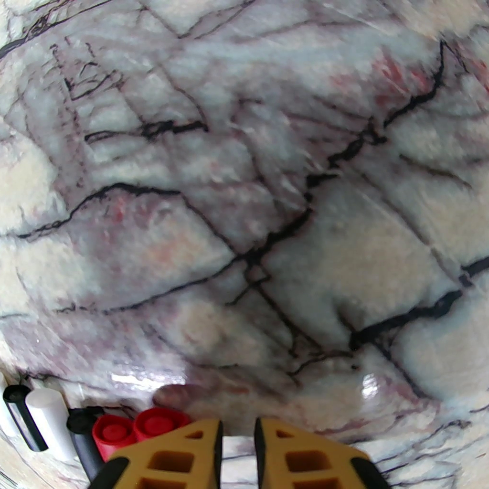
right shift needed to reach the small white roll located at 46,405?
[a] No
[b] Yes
a
